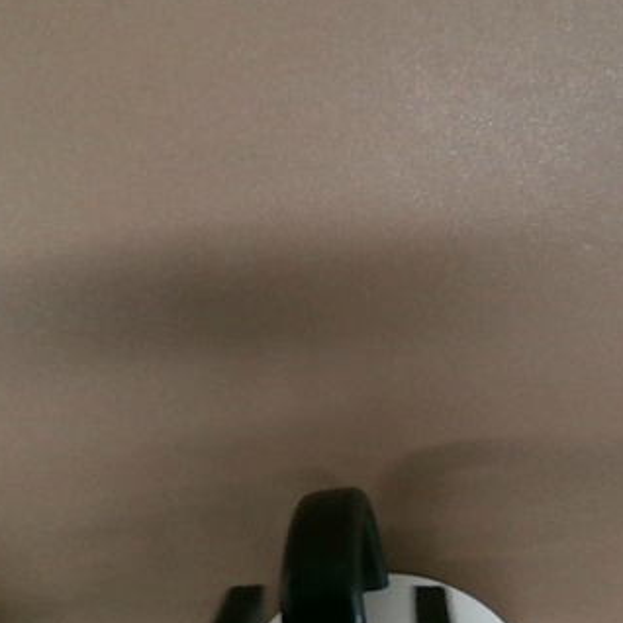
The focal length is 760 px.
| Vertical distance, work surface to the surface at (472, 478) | 0.0 inches |
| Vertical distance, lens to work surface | 7.8 inches |
